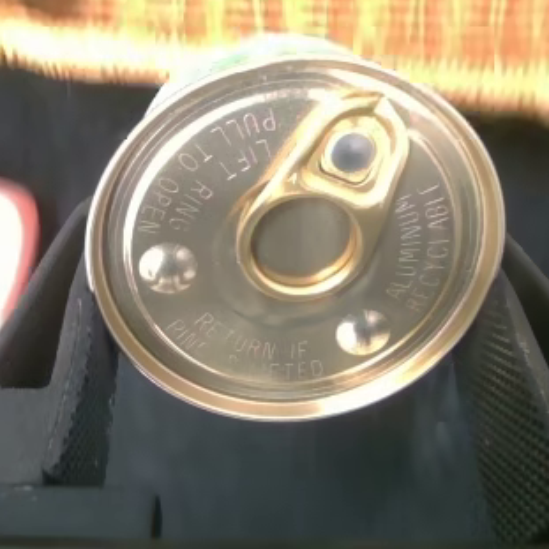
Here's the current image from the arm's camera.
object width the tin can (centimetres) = 6.8
